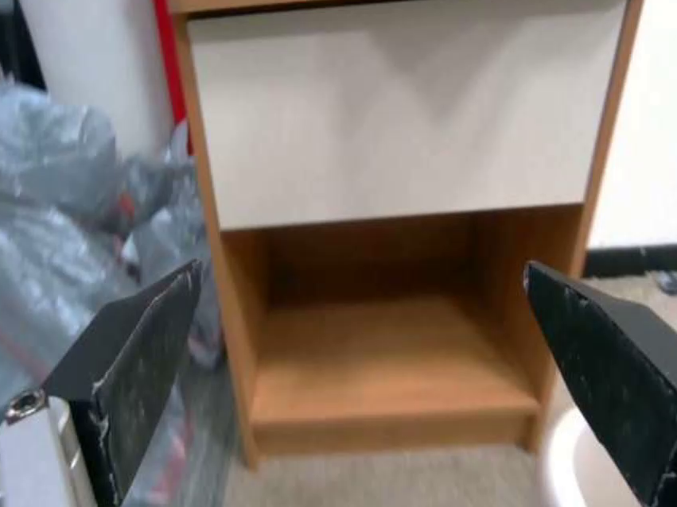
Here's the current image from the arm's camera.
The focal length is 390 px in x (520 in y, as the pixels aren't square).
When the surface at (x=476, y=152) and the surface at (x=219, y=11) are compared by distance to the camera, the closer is the surface at (x=219, y=11).
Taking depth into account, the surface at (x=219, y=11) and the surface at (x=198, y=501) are 443 millimeters apart.
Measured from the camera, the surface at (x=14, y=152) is 641 millimeters away.
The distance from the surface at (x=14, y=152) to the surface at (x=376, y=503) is 718 millimeters.
